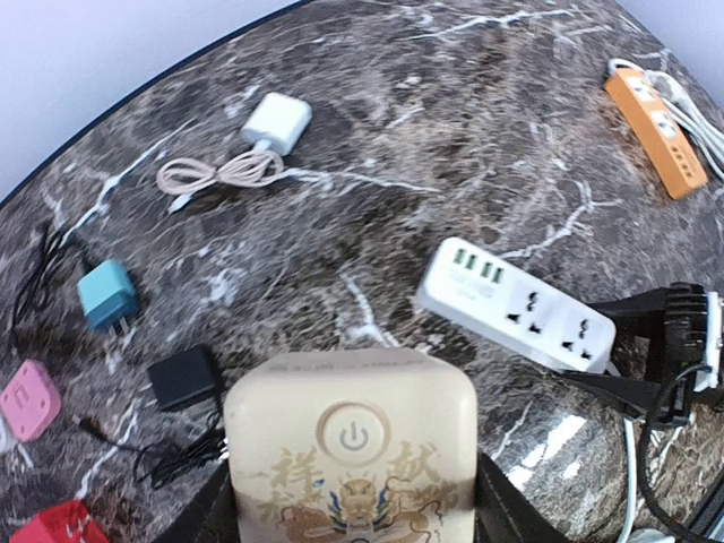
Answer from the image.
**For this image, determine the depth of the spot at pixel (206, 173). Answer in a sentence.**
The depth of the spot at pixel (206, 173) is 289 millimetres.

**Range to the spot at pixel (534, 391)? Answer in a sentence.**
The camera is separated from the spot at pixel (534, 391) by 272 millimetres.

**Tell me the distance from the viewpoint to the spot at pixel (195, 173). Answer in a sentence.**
The distance between the lens and the spot at pixel (195, 173) is 286 millimetres.

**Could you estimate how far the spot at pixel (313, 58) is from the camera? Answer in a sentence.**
Looking through the camera, the spot at pixel (313, 58) is about 352 millimetres away.

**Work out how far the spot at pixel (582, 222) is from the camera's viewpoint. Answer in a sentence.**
The camera sees the spot at pixel (582, 222) at a depth of 310 millimetres.

